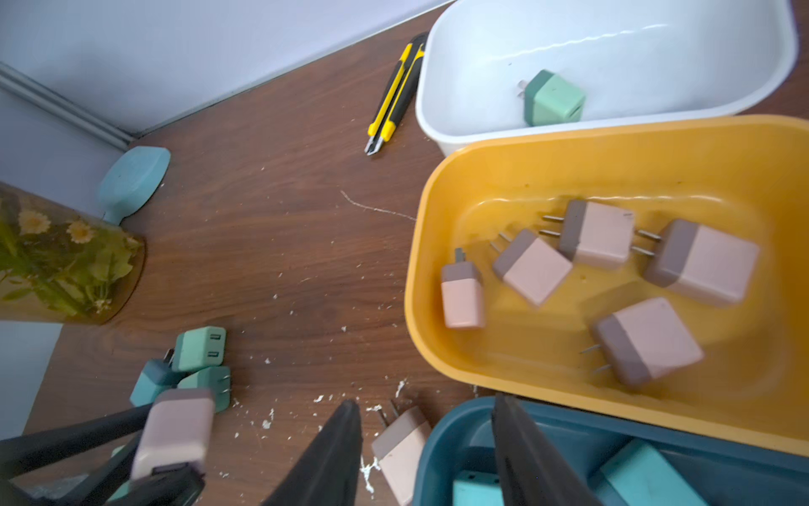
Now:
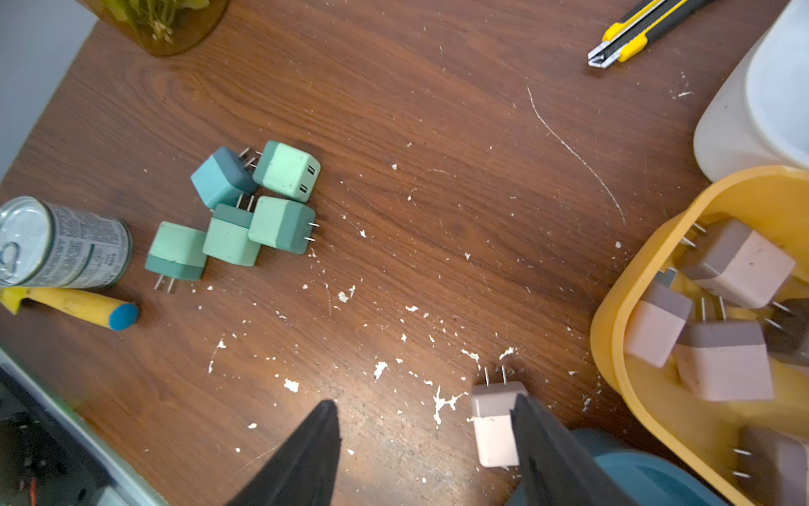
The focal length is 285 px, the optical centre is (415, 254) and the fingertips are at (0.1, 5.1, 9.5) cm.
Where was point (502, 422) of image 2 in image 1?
[401, 451]
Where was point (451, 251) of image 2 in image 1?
[331, 332]
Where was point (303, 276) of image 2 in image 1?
[233, 426]
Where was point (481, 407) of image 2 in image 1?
[379, 449]
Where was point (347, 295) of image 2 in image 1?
[269, 420]
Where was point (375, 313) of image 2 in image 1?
[293, 421]
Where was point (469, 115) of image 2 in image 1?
[311, 231]
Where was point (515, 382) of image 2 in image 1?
[412, 407]
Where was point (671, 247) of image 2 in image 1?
[419, 234]
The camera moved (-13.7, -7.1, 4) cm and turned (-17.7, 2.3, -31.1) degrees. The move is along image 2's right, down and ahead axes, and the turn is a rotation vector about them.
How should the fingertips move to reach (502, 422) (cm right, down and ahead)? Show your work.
In image 1: (401, 451)
Lens distortion: small
Corrected for the turn = (401, 451) rotated by (17.7, -2.3, 31.1) degrees = (327, 313)
Shift in x = 327 - 502 = -175 px
Pixels from centre = 327 - 415 = -88 px
Depth = (focal length * move right - pixels from centre * move ahead) / shift = (285 * (-13.7) - (-88) * 4) / (-175) = (-3904.5 - (-352)) / (-175) = -3552.5 / (-175) = 20.3 cm
Right of the camera ~ 6.1 cm
Down from the camera ~ 11.2 cm
From the fingertips = (right, down, depth) - fingertips = (6.1, 11.2, 20.3) - (0.1, 5.1, 9.5) = (6.0, 6.1, 10.8) cm
Between the fingers? no
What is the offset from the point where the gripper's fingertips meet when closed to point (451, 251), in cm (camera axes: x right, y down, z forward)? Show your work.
In image 1: (331, 332)
Lens distortion: small
Corrected for the turn = (331, 332) rotated by (17.7, -2.3, 31.1) degrees = (315, 189)
Shift in x = 315 - 451 = -136 px
Pixels from centre = 315 - 415 = -100 px
Depth = (focal length * move right - pixels from centre * move ahead) / shift = (285 * (-13.7) - (-100) * 4) / (-136) = (-3904.5 - (-400)) / (-136) = -3504.5 / (-136) = 25.8 cm
Right of the camera = (x - centre x) * depth / focal length = (451 - 415) * 25.8 / 285 = 3.3 cm
Down from the camera = (y - centre y) * depth / focal length = (251 - 254) * 25.8 / 285 = -0.3 cm
From the fingertips = (right, down, depth) - fingertips = (3.3, -0.3, 25.8) - (0.1, 5.1, 9.5) = (3.2, -5.4, 16.3) cm
Between the fingers? no
